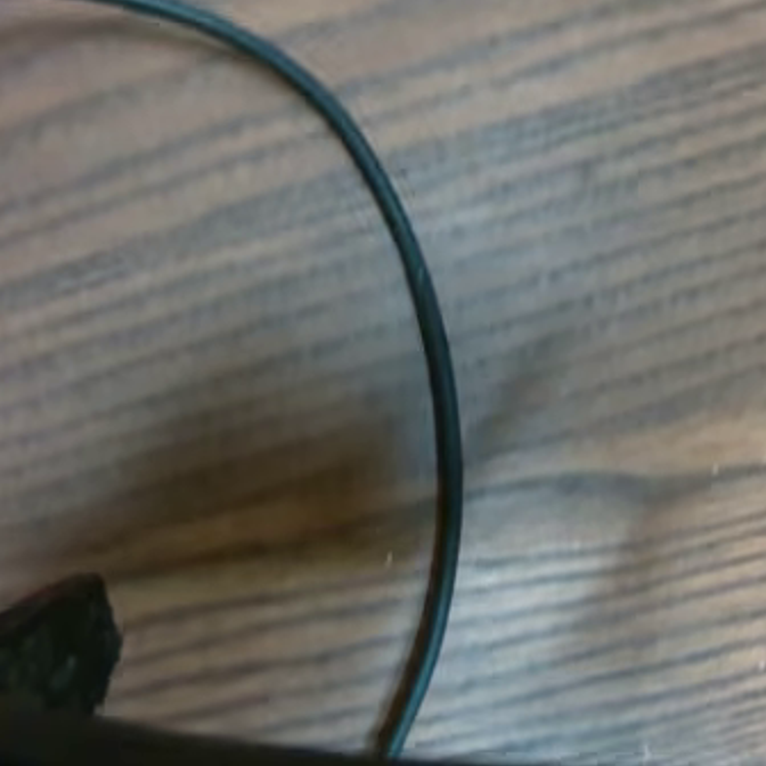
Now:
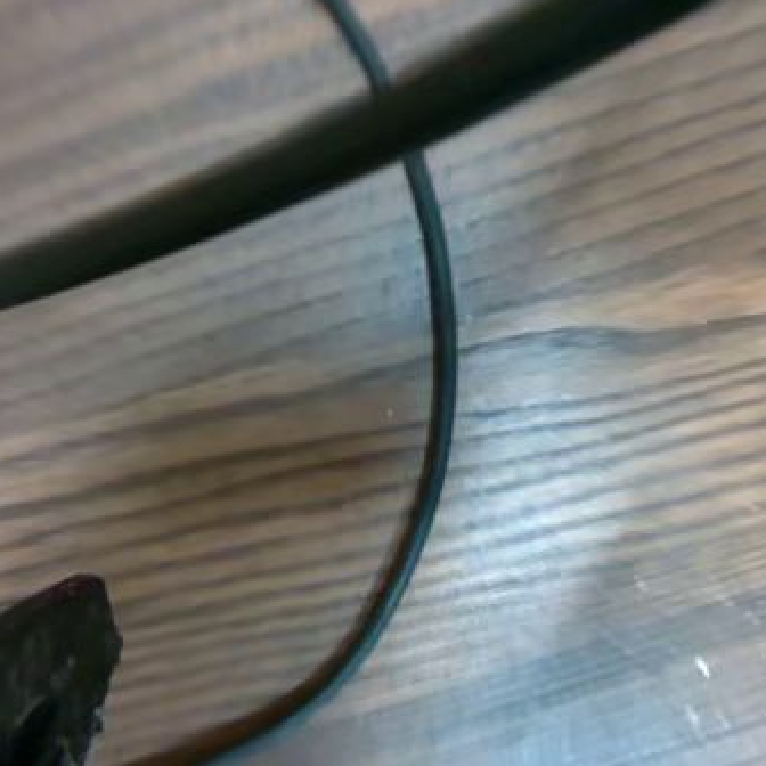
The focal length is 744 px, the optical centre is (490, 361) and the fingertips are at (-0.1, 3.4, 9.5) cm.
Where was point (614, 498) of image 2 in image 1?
[623, 656]
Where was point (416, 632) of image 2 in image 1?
out of view
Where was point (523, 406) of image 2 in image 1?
[529, 556]
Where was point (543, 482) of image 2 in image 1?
[549, 638]
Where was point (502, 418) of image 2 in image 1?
[508, 568]
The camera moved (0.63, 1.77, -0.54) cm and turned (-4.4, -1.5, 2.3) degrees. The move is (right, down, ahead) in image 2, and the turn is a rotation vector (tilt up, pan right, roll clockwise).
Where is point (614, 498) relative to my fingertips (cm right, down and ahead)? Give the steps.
Match in image 1: (623, 656)
Lens distortion: small
With the camera's turn undone = (623, 656) rotated by (4.4, 1.5, -2.3) degrees = (650, 587)
Shift in y = 587 − 498 = 89 px
Pixels from centre = 587 − 361 = 226 px
Depth = (focal length × move down − pixels from centre × move ahead) ÷ shift = (744 × 1.77 − 226 × (-0.54)) ÷ 89 = (1316.88 − (-122.04)) ÷ 89 = 1438.92 ÷ 89 = 16.2 cm
Right of the camera = (x − centre x) × depth ÷ focal length = (614 − 490) × 16.2 ÷ 744 = 2.7 cm
Down from the camera = (y − centre y) × depth ÷ focal length = (498 − 361) × 16.2 ÷ 744 = 3.0 cm
From the fingertips = (right, down, depth) − fingertips = (2.7, 3.0, 16.2) − (-0.1, 3.4, 9.5) = (2.8, -0.4, 6.7) cm
Would the fingertips close on that exact spot? no
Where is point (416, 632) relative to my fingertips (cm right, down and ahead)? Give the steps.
Match in image 1: out of view, so can't triangulate
Estimated depth ≈ 15.3 cm
Right of the camera = (x − centre x) × depth ÷ focal length = (416 − 490) × 15.3 ÷ 744 = -1.5 cm
Down from the camera = (y − centre y) × depth ÷ focal length = (632 − 361) × 15.3 ÷ 744 = 5.6 cm
From the fingertips = (right, down, depth) − fingertips = (-1.5, 5.6, 15.3) − (-0.1, 3.4, 9.5) = (-1.4, 2.2, 5.8) cm
Would the fingertips close on that exact spot? no
